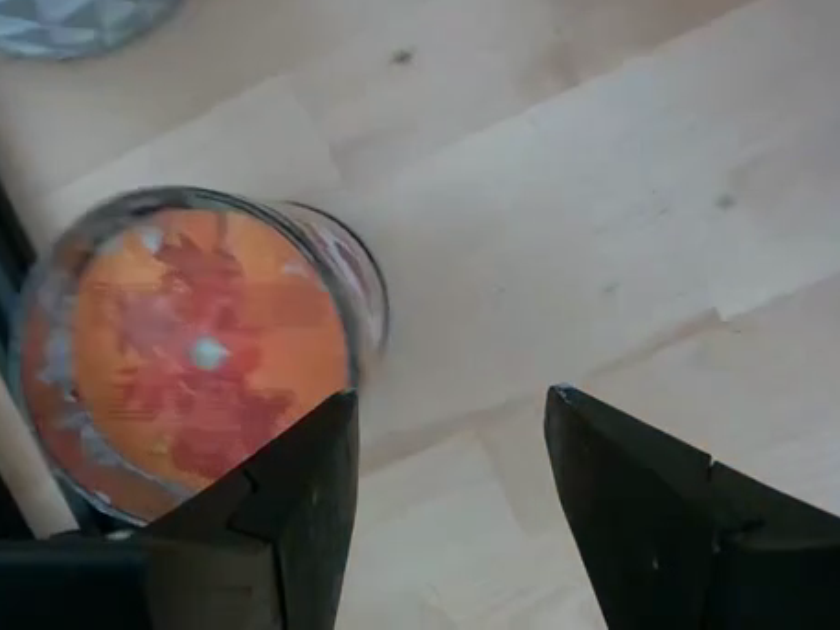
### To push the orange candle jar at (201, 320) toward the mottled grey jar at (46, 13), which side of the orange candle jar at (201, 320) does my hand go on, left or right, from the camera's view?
right

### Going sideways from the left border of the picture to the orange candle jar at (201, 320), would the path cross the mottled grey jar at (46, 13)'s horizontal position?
yes

